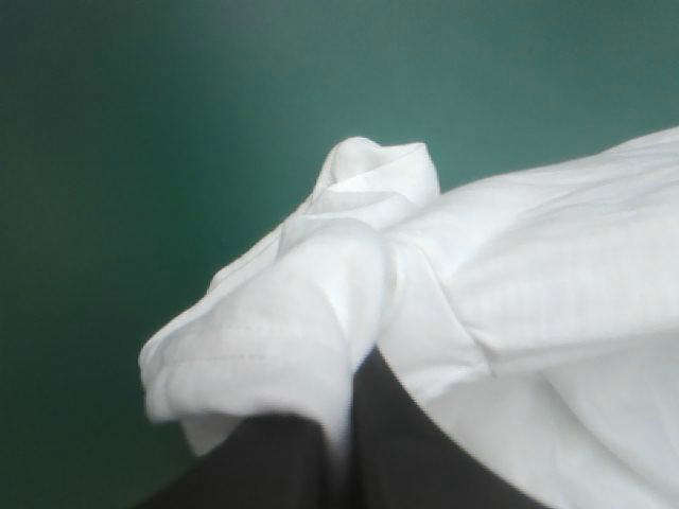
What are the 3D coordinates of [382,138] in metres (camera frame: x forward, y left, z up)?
(0.229, -0.020, 0.039)

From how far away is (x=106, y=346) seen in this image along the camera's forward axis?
0.217 meters

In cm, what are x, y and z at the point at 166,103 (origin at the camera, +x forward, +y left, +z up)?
(24.0, 7.7, 5.7)

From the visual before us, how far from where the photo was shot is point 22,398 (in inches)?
8.43

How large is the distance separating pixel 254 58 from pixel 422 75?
0.079 m

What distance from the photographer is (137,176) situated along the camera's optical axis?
235 millimetres

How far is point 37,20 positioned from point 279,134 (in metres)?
0.132

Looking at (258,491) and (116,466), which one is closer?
(258,491)

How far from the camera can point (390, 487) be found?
0.204ft

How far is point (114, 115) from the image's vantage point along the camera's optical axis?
0.241m

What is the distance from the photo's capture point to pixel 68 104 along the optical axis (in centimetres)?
24.3

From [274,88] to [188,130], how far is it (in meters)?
0.044

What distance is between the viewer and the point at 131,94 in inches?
9.53

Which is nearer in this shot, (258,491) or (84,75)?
(258,491)

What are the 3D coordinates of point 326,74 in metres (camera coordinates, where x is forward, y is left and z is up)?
(0.241, 0.004, 0.071)

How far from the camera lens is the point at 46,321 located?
223 mm

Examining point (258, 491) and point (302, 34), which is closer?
point (258, 491)

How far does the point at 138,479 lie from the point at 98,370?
0.150 feet

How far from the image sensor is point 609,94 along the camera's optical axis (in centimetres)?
22.5

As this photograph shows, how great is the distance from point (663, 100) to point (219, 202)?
0.193m

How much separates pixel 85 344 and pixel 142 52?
0.438 feet
